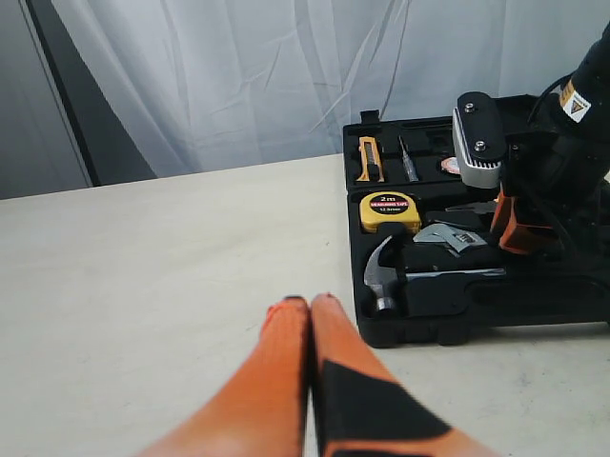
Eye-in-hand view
the spot at <315, 49>/the case near <429, 325> farther from lens: The spot at <315, 49>.
the yellow tape measure near <389, 209> or the spot at <410, 70> nearer camera: The yellow tape measure near <389, 209>.
less depth (the steel-headed hammer near <381, 272> vs the spot at <502, 401>): The spot at <502, 401>.
depth reading for the spot at <331, 163>: 69 centimetres.
farther item, the spot at <306, 294> vs the spot at <421, 314>: The spot at <306, 294>.
